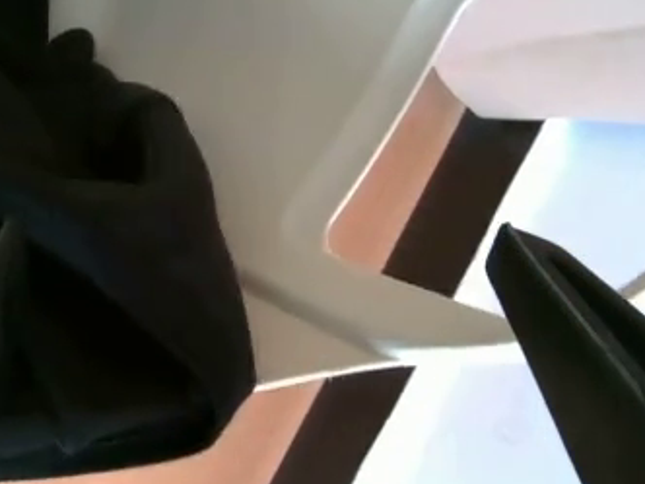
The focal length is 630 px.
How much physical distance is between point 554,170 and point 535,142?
0.037 meters

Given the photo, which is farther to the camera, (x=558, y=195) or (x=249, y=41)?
(x=558, y=195)

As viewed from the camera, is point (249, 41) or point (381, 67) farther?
point (249, 41)

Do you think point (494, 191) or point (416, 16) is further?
point (494, 191)

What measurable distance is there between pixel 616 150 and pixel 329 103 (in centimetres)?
38.7

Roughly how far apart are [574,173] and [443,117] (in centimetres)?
13.2

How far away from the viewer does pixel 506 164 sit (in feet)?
2.042

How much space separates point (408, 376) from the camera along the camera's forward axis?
58.8 cm

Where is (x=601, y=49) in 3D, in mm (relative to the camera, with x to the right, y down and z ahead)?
(195, -136, 497)

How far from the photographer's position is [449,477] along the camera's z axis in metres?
0.523

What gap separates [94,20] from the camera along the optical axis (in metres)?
0.376

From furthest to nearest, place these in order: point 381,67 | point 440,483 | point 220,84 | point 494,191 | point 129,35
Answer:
point 494,191
point 440,483
point 129,35
point 220,84
point 381,67

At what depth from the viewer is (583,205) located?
55.5 centimetres

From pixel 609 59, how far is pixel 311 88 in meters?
0.326

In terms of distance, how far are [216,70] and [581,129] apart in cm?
40.4

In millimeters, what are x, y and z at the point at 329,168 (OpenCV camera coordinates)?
(2, -26, 227)

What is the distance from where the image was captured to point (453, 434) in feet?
1.765

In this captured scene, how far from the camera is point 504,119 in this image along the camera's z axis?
2.112 ft

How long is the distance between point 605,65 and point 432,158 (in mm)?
181

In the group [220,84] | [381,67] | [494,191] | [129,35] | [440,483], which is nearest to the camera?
[381,67]

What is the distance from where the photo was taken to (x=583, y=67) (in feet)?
1.697

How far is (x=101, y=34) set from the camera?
1.217 feet

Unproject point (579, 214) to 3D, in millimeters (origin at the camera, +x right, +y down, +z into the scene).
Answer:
(204, -21, 554)
